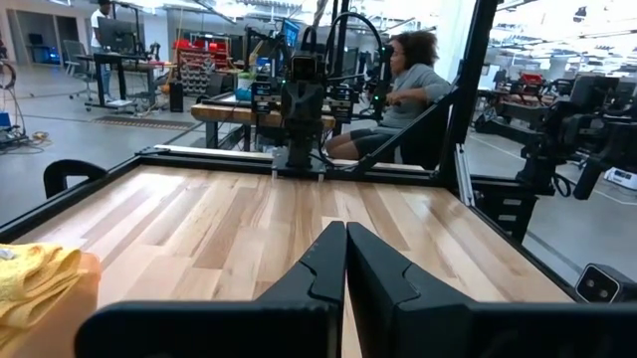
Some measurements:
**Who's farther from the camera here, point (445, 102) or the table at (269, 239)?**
point (445, 102)

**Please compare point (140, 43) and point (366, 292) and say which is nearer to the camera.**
point (366, 292)

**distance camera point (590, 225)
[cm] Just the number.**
304.4

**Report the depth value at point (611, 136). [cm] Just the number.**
62.1

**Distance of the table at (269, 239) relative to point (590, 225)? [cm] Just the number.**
369.8

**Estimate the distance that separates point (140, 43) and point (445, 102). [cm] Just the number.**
563.5

